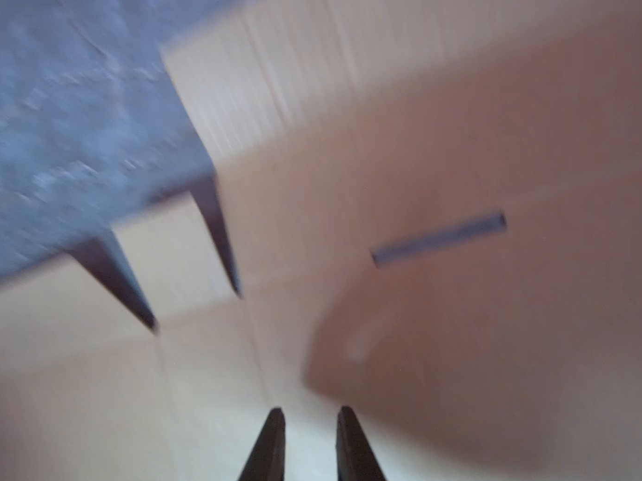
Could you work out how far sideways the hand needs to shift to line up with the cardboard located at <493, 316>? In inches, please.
2.4 right
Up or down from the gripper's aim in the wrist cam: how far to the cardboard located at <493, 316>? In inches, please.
1.0 up
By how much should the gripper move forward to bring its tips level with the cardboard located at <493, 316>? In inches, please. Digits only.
0.7
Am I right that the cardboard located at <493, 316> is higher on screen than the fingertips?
yes
